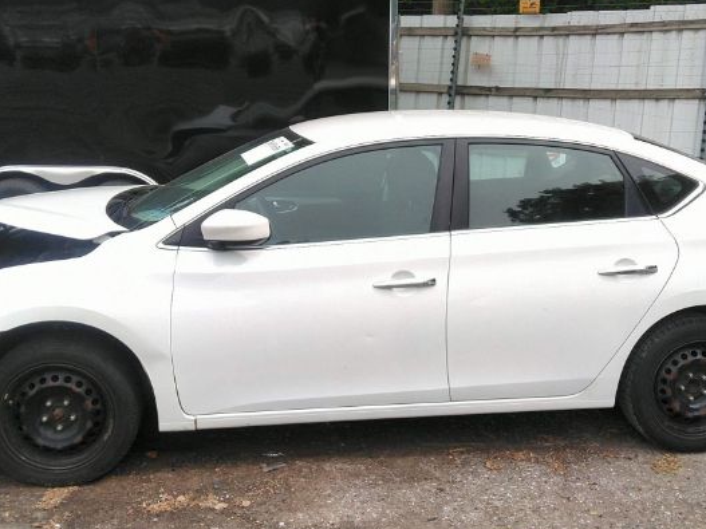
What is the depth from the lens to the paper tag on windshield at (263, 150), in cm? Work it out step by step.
Edges: (243, 159), (291, 141)
Physical size across the line of sight ~ 25.6 cm
Size in the image = sqrt((291 - 243)**2 + (159 - 141)**2) = 51 px
Focal length ~ 870 px
Distance from the camera = focal length * physical size / size in the image = 870 * 25.6 / 51 = 436.7 cm
